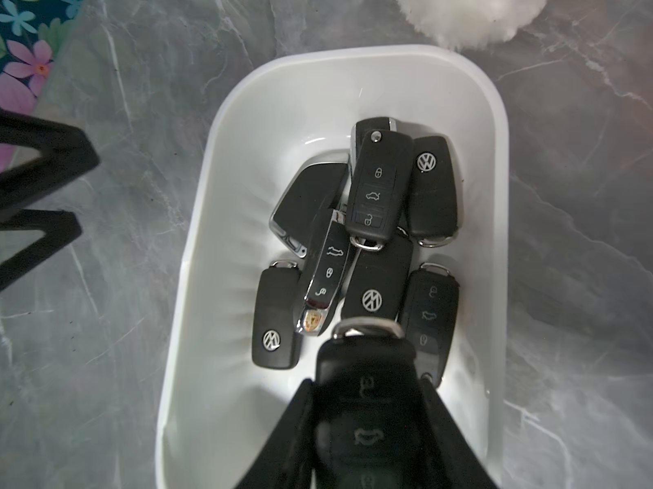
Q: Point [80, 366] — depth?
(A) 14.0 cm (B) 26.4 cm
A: (B) 26.4 cm
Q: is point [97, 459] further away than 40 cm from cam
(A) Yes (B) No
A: (B) No
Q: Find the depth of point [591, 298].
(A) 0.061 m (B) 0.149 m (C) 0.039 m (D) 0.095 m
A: (B) 0.149 m
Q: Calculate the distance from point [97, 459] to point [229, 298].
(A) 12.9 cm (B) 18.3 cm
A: (B) 18.3 cm
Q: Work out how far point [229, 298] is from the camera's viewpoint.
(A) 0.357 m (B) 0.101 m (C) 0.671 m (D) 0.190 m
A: (D) 0.190 m
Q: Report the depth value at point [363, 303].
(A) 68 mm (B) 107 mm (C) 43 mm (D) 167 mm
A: (D) 167 mm
